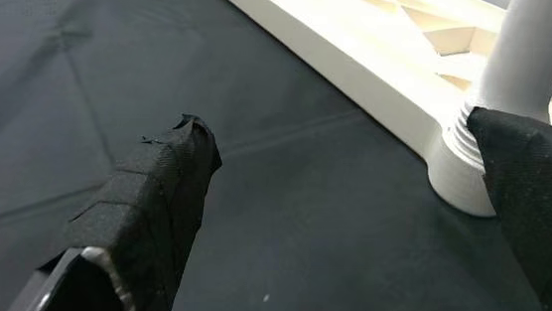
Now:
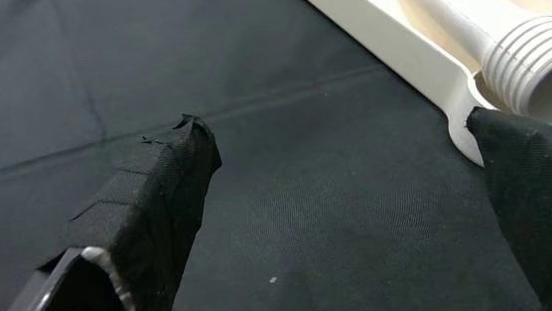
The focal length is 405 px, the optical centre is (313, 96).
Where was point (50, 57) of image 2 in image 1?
[67, 106]
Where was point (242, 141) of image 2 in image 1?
[238, 180]
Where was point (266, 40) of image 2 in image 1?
[258, 89]
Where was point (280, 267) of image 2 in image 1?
[271, 288]
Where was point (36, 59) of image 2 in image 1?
[55, 108]
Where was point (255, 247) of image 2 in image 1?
[250, 271]
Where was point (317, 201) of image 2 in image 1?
[303, 231]
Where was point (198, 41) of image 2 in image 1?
[197, 91]
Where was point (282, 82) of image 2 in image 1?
[273, 128]
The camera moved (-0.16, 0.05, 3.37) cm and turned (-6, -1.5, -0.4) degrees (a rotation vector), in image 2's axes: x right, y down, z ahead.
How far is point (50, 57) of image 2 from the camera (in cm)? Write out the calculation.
In image 1: (67, 106)
Lens distortion: small
Corrected for the turn = (67, 106) rotated by (6, 1.5, 0.4) degrees = (81, 62)
Parallax in x = 81 - 50 = 31 px
Pixels from centre = 81 - 313 = -232 px
Depth = (focal length * move right - pixels from centre * move ahead) / parallax = (405 * (-0.16) - (-232) * 3.37) / 31 = (-64.8 - (-781.84)) / 31 = 717.04 / 31 = 23.1 cm
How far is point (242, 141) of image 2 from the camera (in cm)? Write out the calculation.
In image 1: (238, 180)
Lens distortion: small
Corrected for the turn = (238, 180) rotated by (6, 1.5, 0.4) degrees = (250, 136)
Parallax in x = 250 - 242 = 8 px, too small to triangulate
Depth by eye ~ 20.4 cm
